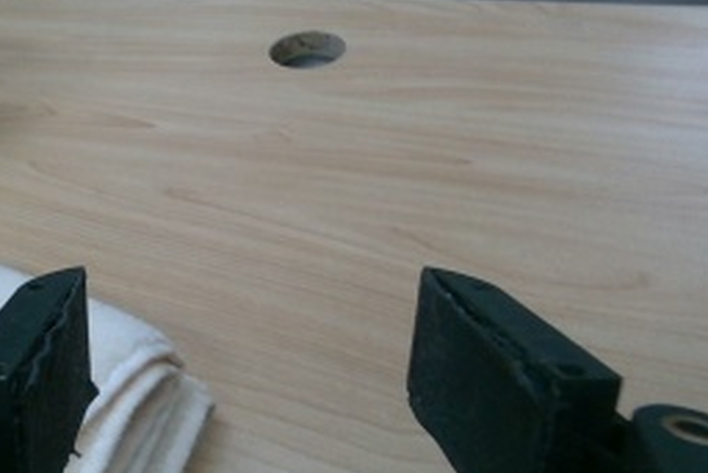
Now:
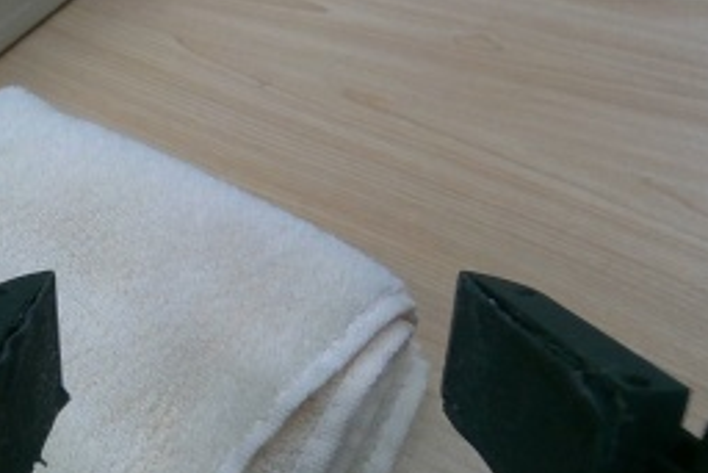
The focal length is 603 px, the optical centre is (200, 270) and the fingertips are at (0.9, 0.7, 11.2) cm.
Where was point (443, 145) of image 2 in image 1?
[243, 223]
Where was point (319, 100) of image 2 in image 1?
[144, 200]
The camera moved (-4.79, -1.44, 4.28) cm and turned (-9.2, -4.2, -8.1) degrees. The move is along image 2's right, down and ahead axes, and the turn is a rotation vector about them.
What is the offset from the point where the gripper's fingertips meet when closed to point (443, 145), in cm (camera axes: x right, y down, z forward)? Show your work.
Same point in image 1: (243, 223)
Lens distortion: small
With the camera's turn undone = (243, 223) rotated by (9.2, 4.2, 8.1) degrees = (303, 133)
Parallax in x = 303 − 443 = -140 px
Pixels from centre = 303 − 200 = 103 px
Depth = (focal length × move right − pixels from centre × move ahead) / parallax = (603 × (-4.79) − 103 × 4.28) / (-140) = (-2888.37 − 440.84) / (-140) = -3329.21 / (-140) = 23.8 cm
Right of the camera = (x − centre x) × depth / focal length = (443 − 200) × 23.8 / 603 = 9.6 cm
Down from the camera = (y − centre y) × depth / focal length = (145 − 270) × 23.8 / 603 = -4.9 cm
Offset = (right, down, depth) − fingertips = (9.6, -4.9, 23.8) − (0.9, 0.7, 11.2) = (8.7, -5.6, 12.6) cm
Between the fingers? no
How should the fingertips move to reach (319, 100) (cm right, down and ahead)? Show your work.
Same point in image 1: (144, 200)
Lens distortion: small
With the camera's turn undone = (144, 200) rotated by (9.2, 4.2, 8.1) degrees = (205, 95)
Parallax in x = 205 − 319 = -114 px
Pixels from centre = 205 − 200 = 5 px
Depth = (focal length × move right − pixels from centre × move ahead) / parallax = (603 × (-4.79) − 5 × 4.28) / (-114) = (-2888.37 − 21.4) / (-114) = -2909.77 / (-114) = 25.5 cm
Right of the camera = (x − centre x) × depth / focal length = (319 − 200) × 25.5 / 603 = 5.0 cm
Down from the camera = (y − centre y) × depth / focal length = (100 − 270) × 25.5 / 603 = -7.2 cm
Offset = (right, down, depth) − fingertips = (5.0, -7.2, 25.5) − (0.9, 0.7, 11.2) = (4.1, -7.9, 14.3) cm
Between the fingers? no
